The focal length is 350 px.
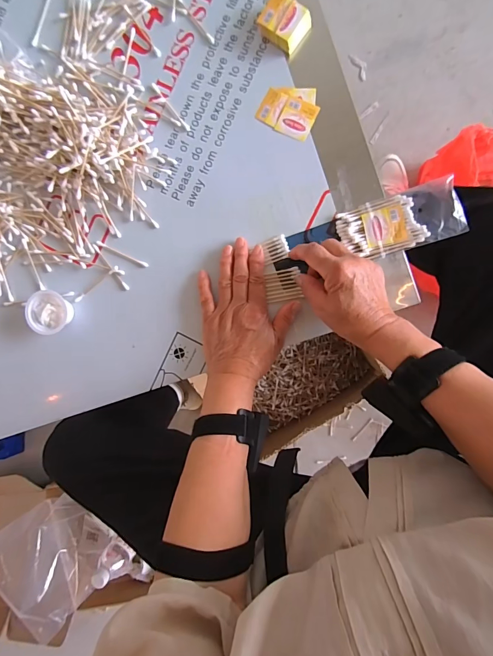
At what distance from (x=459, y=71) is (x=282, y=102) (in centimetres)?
66.3

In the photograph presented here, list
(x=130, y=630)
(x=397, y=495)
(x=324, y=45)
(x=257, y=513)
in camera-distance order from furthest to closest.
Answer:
(x=324, y=45) > (x=257, y=513) > (x=397, y=495) > (x=130, y=630)

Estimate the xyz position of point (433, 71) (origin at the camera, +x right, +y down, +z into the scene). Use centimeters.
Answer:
(43.1, -59.2, 81.5)

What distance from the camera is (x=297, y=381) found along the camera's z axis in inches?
32.06

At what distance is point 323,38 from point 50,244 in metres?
0.414

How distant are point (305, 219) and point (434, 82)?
0.693m

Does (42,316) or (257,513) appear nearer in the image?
(257,513)

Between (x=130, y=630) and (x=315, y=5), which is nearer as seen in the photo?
(x=130, y=630)

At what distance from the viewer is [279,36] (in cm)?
39.9

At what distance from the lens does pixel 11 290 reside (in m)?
0.466

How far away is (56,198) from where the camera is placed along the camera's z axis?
1.484 feet

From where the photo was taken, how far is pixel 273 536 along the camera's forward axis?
34.7 cm

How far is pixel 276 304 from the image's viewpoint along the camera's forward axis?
1.418ft

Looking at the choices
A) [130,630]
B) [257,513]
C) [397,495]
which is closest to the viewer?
[130,630]

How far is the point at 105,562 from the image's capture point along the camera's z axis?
0.767 meters

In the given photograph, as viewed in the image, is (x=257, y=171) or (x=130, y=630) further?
(x=257, y=171)

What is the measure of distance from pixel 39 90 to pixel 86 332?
29.3cm

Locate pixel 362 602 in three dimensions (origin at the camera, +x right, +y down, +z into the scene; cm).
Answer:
(6.4, 15.2, 19.6)

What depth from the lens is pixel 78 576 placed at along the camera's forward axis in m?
0.888

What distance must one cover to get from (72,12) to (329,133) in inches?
13.93

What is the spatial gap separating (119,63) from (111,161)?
13.8cm

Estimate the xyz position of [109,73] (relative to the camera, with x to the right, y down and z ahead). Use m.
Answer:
(-0.169, -0.316, 0.437)

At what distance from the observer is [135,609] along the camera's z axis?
0.241 metres
